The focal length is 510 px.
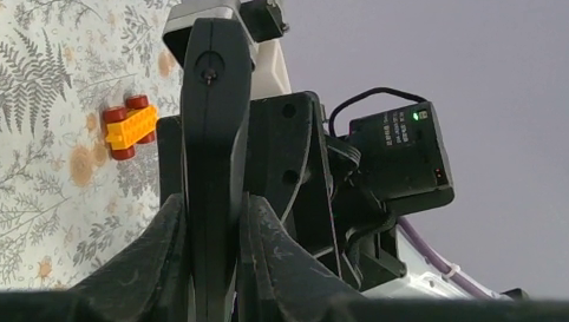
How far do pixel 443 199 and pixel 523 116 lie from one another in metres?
0.554

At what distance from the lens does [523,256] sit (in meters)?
0.858

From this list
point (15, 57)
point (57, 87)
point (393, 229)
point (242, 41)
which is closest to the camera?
point (242, 41)

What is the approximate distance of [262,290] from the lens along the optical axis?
79mm

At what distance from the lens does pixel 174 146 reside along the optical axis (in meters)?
0.263

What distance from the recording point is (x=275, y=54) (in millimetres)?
271

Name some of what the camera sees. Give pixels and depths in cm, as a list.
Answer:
- bar [215,124]: 9.6 cm

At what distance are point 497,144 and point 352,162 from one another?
0.590 metres

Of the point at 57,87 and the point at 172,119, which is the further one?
the point at 57,87

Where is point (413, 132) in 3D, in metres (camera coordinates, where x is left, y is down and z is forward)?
(-0.077, -0.017, 0.316)

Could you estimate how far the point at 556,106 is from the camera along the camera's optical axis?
2.646 ft

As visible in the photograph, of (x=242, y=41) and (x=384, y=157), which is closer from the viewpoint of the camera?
(x=242, y=41)

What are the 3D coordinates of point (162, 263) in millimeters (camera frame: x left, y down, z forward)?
(22, 18, 90)

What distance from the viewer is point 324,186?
253mm

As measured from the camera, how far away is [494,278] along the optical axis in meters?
0.872

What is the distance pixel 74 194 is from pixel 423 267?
34.8 cm

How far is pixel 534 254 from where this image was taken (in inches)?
33.62

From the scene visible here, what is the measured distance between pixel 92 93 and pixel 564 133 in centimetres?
68.9
